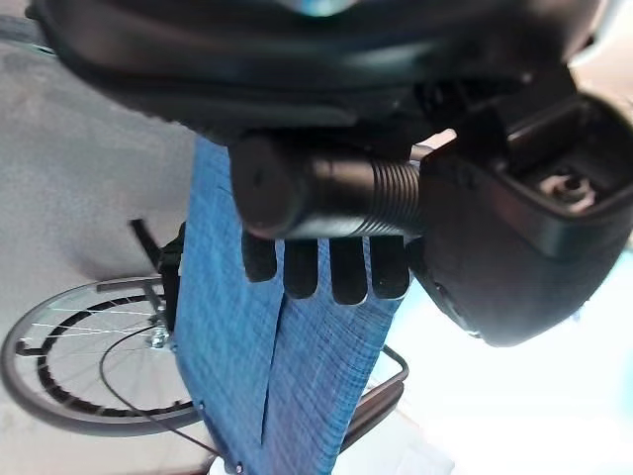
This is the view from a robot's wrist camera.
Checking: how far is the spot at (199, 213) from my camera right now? The spot at (199, 213) sits about 32.9 cm away.
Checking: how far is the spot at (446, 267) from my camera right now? The spot at (446, 267) sits about 7.2 cm away.
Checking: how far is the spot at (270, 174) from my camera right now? The spot at (270, 174) sits about 7.1 cm away.
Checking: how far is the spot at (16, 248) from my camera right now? The spot at (16, 248) sits about 62.3 cm away.
